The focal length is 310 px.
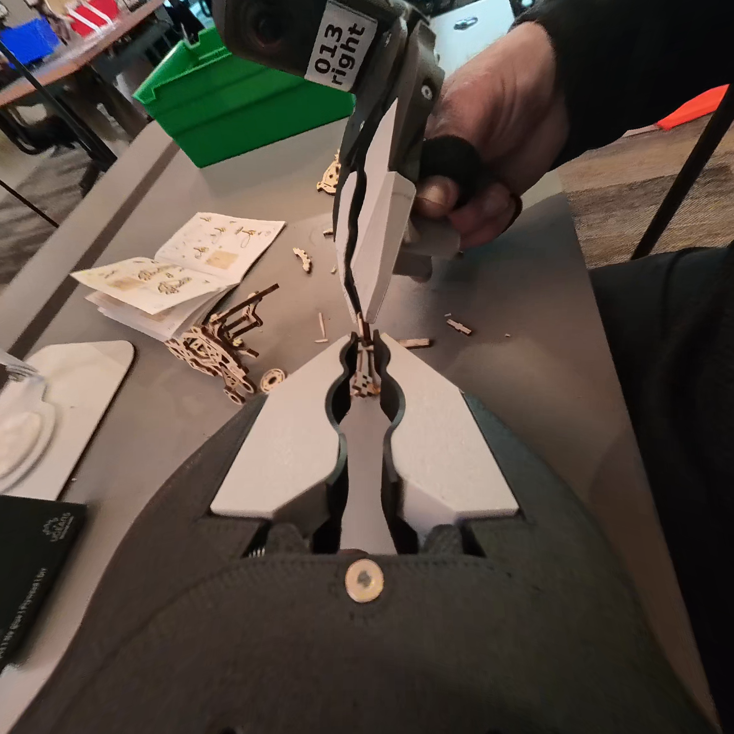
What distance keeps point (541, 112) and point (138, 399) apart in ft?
1.185

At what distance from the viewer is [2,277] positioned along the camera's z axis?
236.5cm

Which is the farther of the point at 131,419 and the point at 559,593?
the point at 131,419

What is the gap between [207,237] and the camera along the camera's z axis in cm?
37.3

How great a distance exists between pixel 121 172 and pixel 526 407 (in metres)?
0.803

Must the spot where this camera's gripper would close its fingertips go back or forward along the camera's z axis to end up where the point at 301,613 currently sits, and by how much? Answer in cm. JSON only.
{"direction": "back", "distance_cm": 10.6}

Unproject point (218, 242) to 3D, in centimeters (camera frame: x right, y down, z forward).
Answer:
(-17.3, -14.6, 35.9)

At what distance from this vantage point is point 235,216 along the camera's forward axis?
1.257 ft

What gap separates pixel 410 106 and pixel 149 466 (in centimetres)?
28.1

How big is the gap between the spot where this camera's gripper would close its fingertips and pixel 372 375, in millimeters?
65

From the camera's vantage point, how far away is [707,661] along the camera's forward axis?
0.118 meters

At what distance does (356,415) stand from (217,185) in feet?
1.412

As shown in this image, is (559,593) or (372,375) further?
(372,375)

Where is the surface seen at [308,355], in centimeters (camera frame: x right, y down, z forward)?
(-4.6, -0.9, 24.3)

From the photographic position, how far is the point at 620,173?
3.747ft

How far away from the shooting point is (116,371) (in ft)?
0.970

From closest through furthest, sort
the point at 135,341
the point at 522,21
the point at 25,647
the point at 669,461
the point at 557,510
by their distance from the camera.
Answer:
the point at 557,510, the point at 669,461, the point at 522,21, the point at 25,647, the point at 135,341

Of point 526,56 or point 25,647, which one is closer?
point 526,56

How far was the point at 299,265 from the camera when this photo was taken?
0.987 ft

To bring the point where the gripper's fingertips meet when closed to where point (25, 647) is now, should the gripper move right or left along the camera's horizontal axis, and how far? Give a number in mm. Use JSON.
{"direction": "left", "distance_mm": 214}

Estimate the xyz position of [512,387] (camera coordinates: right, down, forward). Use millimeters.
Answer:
(88, 12, 186)

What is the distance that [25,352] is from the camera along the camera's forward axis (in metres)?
0.368

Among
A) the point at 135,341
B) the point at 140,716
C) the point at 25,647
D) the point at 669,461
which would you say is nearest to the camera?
the point at 140,716

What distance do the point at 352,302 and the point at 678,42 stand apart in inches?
8.58

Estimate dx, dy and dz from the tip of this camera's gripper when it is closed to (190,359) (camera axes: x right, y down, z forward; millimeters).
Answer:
(-143, 10, 97)

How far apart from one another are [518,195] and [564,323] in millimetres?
92

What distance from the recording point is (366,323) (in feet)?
0.472
